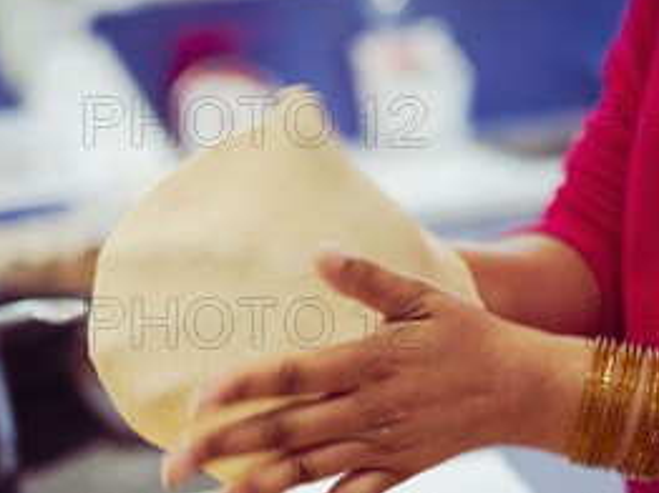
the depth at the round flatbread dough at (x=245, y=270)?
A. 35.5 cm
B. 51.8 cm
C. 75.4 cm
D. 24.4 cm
C
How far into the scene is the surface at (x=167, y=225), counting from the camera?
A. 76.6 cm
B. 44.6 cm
A
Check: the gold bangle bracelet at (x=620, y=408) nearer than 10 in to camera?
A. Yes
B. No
B
